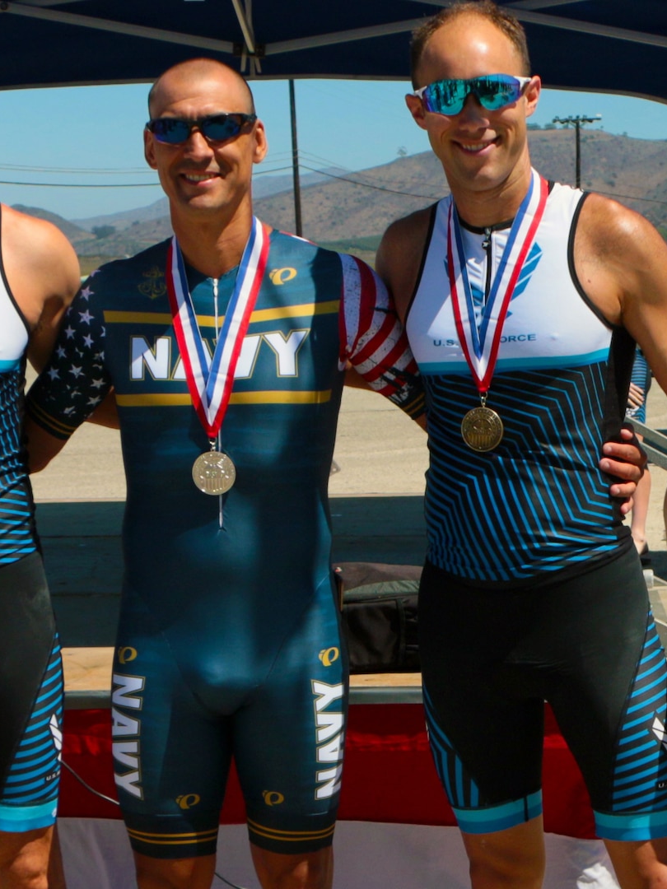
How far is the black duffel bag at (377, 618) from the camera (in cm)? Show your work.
Endpoints: (377, 562), (377, 673)
Physical size ≈ 33.6 cm
Apparent size = 673 - 562 = 111 px
Focal length ≈ 1180 px
Depth = focal length · physical size / apparent size = 1180 · 33.6 / 111 = 357.2 cm
